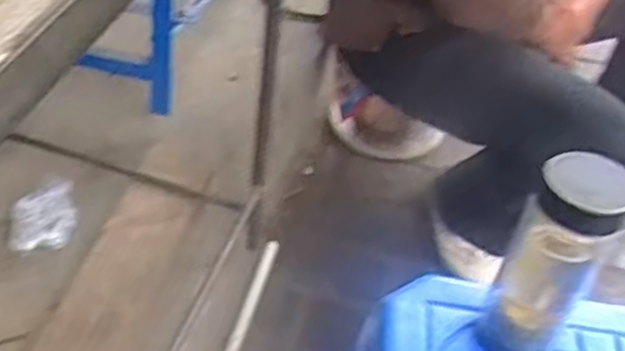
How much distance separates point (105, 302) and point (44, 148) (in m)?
0.340

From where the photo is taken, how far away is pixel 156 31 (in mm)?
1238

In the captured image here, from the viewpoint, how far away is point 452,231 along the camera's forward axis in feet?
4.848

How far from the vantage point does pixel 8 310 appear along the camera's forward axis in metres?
1.018

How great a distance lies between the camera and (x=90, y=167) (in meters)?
1.198

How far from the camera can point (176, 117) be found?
54.50 inches

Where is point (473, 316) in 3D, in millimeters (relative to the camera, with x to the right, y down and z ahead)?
(142, 127, 759)

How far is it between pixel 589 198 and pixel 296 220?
94.0 centimetres

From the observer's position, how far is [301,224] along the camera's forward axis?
4.960 ft

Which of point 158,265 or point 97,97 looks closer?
point 158,265

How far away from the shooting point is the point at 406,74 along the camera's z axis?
1357mm

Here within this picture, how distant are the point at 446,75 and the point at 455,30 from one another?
0.086 m

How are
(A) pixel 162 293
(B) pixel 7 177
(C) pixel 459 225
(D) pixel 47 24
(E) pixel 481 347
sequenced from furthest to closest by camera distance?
(C) pixel 459 225 → (B) pixel 7 177 → (A) pixel 162 293 → (E) pixel 481 347 → (D) pixel 47 24

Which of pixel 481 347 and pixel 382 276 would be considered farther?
pixel 382 276

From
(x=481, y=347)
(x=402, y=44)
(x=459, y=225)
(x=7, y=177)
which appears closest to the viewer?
(x=481, y=347)

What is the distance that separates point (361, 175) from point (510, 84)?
39.9 cm

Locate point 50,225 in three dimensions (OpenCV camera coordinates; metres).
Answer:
(-0.371, 0.071, 1.113)

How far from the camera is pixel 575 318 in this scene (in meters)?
0.784

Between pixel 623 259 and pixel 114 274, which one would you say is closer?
pixel 114 274

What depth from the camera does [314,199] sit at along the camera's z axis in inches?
60.25

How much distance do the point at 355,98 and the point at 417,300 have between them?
2.830 ft

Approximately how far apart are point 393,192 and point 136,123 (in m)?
0.493

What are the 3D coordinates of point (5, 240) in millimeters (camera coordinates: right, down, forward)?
(-435, 93, 1105)
